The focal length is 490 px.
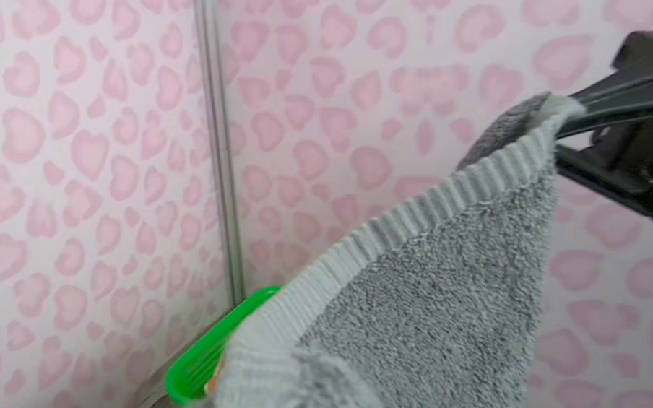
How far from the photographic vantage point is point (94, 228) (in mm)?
720

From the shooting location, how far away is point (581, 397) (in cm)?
86.7

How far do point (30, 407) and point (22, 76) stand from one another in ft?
1.524

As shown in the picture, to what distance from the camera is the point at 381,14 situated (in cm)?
79.9

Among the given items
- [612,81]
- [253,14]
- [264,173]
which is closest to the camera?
[612,81]

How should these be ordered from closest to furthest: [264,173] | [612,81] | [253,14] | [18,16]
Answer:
[612,81] < [18,16] < [253,14] < [264,173]

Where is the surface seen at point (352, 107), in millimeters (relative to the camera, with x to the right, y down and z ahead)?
(31, -146, 860)

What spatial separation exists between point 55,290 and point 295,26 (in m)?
0.563

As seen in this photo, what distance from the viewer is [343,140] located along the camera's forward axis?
34.83 inches

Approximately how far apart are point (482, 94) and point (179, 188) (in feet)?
1.651

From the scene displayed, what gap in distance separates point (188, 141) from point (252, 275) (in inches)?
12.84

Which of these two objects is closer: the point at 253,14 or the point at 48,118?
the point at 48,118

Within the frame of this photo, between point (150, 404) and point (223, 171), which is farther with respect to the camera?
point (223, 171)

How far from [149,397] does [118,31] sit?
62.1cm

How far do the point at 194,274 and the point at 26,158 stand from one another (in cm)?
43.5

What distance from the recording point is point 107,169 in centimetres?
73.7

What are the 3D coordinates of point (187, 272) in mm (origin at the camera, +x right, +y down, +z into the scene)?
(-279, 129, 940)

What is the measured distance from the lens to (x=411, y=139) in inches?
33.08

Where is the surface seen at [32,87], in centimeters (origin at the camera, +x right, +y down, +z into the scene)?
(-40.5, -15.7, 60.5)

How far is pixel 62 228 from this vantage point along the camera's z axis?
0.666m

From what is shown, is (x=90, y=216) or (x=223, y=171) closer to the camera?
(x=90, y=216)

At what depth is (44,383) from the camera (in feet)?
2.146

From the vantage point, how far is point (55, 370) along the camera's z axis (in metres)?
0.673
